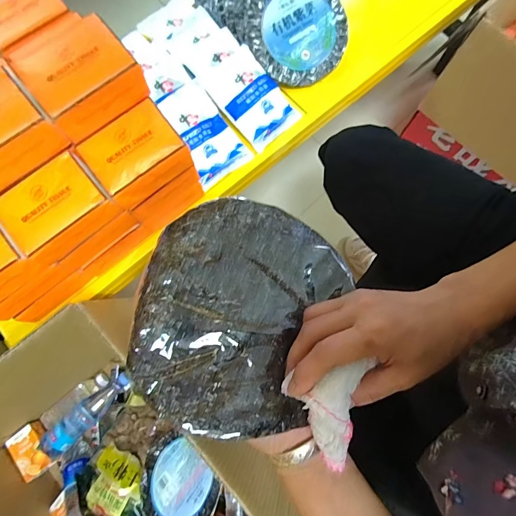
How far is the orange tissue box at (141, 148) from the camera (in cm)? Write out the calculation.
Endpoints: (100, 183), (172, 128)
Physical size ≈ 12.2 cm
Size in pixels = √((172 - 100)² + (183 - 128)²) = 91 px
Focal length ≈ 340 px
Distance from the camera = focal length × physical size / size in pixels = 340 × 12.2 / 91 = 45.6 cm
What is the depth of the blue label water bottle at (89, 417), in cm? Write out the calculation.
Endpoints: (42, 451), (125, 369)
Physical size ≈ 28.3 cm
Size in pixels = √((125 - 42)² + (451 - 369)²) = 117 px
Distance from the camera = focal length × physical size / size in pixels = 340 × 28.3 / 117 = 82.2 cm
